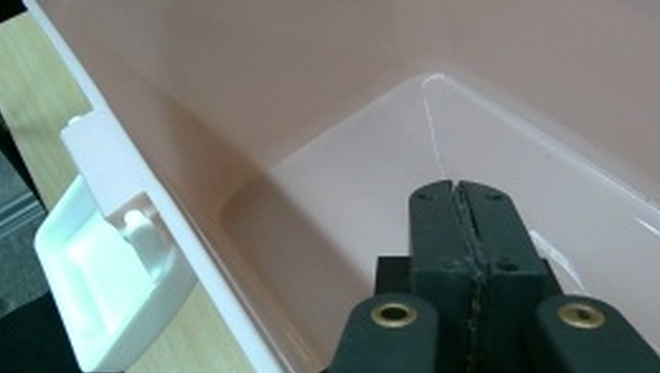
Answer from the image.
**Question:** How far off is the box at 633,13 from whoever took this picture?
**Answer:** ~176 mm.

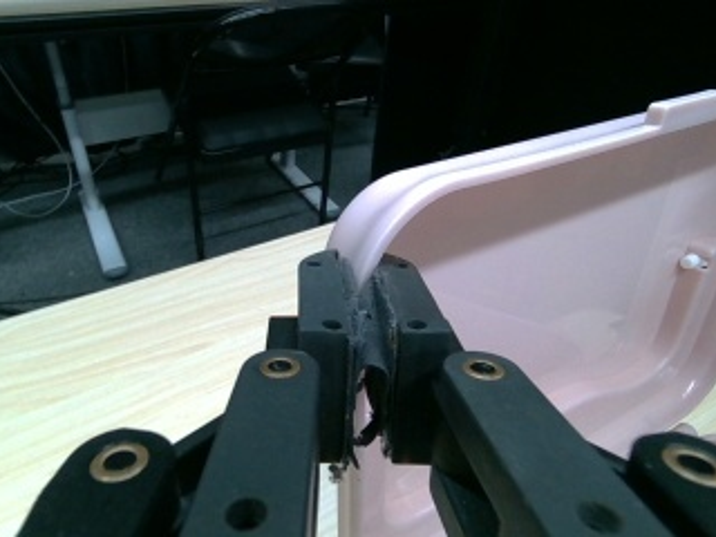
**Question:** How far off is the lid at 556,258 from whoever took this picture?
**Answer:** ~197 mm.

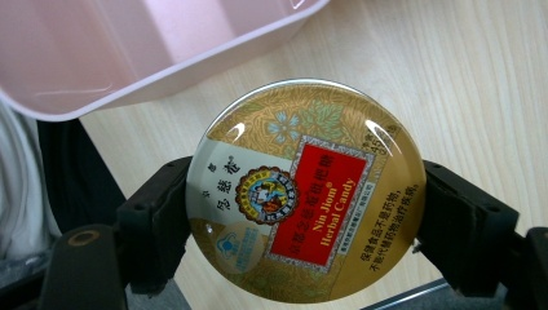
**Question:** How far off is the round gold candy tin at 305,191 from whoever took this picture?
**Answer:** ~71 mm.

